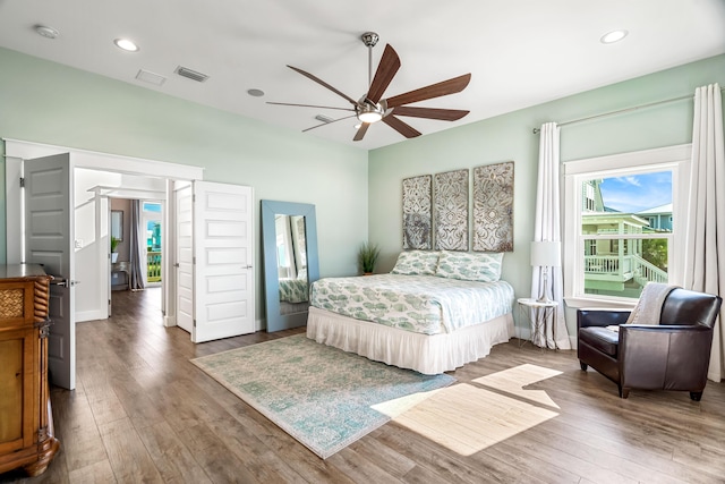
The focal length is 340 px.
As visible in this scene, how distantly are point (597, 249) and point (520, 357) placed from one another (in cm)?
169

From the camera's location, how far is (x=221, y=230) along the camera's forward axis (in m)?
4.75

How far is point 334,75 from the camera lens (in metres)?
3.73

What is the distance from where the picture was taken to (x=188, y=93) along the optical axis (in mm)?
4254

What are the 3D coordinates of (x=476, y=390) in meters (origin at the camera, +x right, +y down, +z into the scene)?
(1.04, 1.35, 3.10)

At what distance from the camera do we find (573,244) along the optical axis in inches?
170

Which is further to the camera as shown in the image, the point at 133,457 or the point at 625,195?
the point at 625,195

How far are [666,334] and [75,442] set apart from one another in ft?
14.8

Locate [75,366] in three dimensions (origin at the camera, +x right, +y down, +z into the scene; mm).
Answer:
(-2875, 1247, 3406)

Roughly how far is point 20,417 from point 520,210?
5194mm

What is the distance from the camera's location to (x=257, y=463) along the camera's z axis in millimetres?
2064

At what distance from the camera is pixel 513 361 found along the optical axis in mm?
3877

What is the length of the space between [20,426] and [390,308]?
2.85m

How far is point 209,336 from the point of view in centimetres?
459

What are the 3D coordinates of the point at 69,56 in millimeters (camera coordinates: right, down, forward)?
(-2921, -1853, 3395)

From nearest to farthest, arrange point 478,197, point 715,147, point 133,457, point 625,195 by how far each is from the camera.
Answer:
1. point 133,457
2. point 715,147
3. point 625,195
4. point 478,197

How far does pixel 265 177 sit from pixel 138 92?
6.11 ft

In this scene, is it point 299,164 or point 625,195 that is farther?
point 299,164

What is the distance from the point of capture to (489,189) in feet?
16.4

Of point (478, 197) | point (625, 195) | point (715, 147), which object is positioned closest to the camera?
point (715, 147)

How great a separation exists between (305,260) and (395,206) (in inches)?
77.4

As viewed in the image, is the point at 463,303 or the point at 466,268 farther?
the point at 466,268

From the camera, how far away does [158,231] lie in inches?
430
